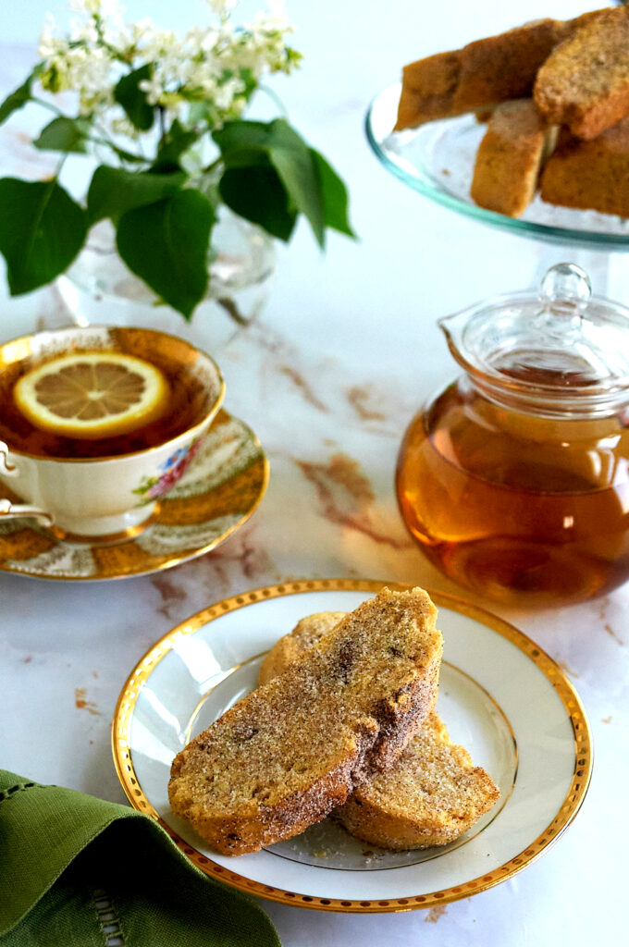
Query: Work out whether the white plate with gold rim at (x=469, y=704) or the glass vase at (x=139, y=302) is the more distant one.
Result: The glass vase
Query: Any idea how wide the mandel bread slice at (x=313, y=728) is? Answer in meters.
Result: 0.042 meters
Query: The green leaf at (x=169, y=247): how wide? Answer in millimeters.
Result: 51 millimeters
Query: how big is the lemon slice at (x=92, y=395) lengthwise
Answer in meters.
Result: 0.061 meters
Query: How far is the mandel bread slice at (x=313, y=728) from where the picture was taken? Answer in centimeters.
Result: 48.4 centimeters
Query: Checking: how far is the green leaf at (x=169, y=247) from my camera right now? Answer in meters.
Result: 0.655 meters
